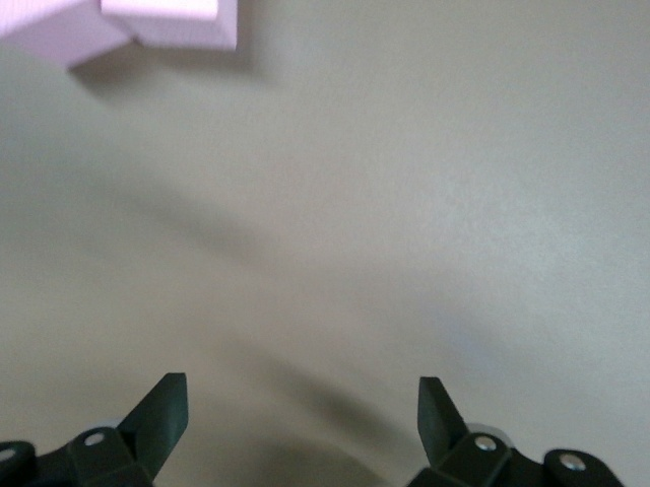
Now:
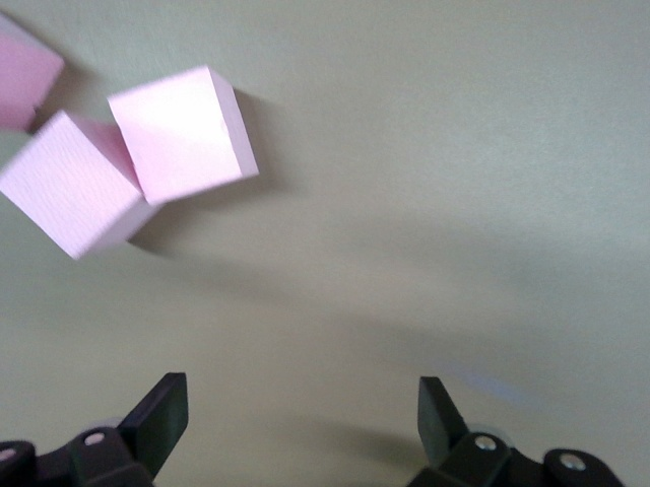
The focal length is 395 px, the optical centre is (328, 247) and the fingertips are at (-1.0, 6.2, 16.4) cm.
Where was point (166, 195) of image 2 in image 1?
[125, 8]
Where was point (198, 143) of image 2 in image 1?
out of view
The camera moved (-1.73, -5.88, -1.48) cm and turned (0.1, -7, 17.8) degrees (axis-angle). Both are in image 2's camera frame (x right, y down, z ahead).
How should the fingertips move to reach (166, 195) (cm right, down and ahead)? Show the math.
Same point in image 1: (125, 8)
Lens distortion: small
Corrected for the turn = (125, 8) rotated by (-0.1, 7, -17.8) degrees = (124, 85)
Shift in y = 85 - 195 = -110 px
Pixels from centre = 85 - 247 = -162 px
Depth = (focal length * move down - pixels from centre * move ahead) / shift = (395 * (-5.88) - (-162) * (-1.48)) / (-110) = (-2322.6 - 239.76) / (-110) = -2562.36 / (-110) = 23.3 cm
Right of the camera = (x - centre x) * depth / focal length = (166 - 328) * 23.3 / 395 = -9.6 cm
Down from the camera = (y - centre y) * depth / focal length = (195 - 247) * 23.3 / 395 = -3.1 cm
From the fingertips = (right, down, depth) - fingertips = (-9.6, -3.1, 23.3) - (-1.0, 6.2, 16.4) = (-8.6, -9.3, 6.9) cm
Between the fingers? no
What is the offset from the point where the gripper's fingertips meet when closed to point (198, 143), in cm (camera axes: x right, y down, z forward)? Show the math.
Same point in image 1: out of view, so can't triangulate
Estimated depth: about 22.4 cm
Right of the camera = (x - centre x) * depth / focal length = (198 - 328) * 22.4 / 395 = -7.4 cm
Down from the camera = (y - centre y) * depth / focal length = (143 - 247) * 22.4 / 395 = -5.9 cm
From the fingertips = (right, down, depth) - fingertips = (-7.4, -5.9, 22.4) - (-1.0, 6.2, 16.4) = (-6.4, -12.1, 6.0) cm
Between the fingers? no
